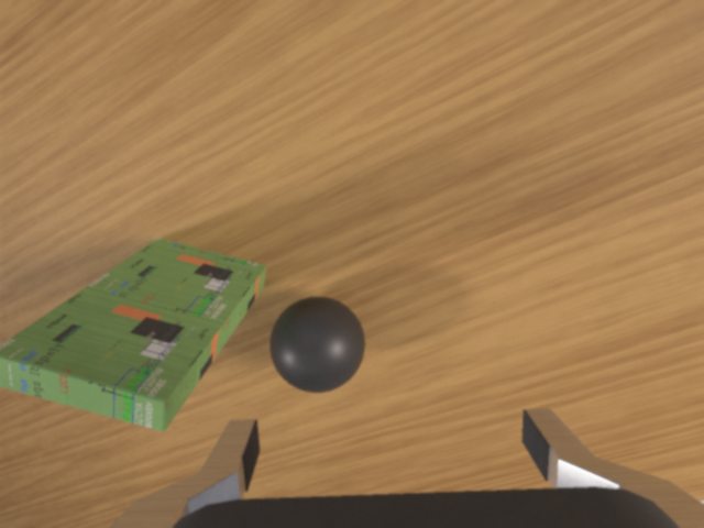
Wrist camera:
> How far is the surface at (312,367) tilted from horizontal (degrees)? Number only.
9
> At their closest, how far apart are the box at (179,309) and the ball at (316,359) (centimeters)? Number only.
1.9
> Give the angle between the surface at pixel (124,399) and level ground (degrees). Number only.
0
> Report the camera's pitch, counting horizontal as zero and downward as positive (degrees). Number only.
65
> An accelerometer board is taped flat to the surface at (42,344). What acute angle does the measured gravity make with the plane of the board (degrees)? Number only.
0
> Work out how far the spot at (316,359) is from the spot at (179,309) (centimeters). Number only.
8.2
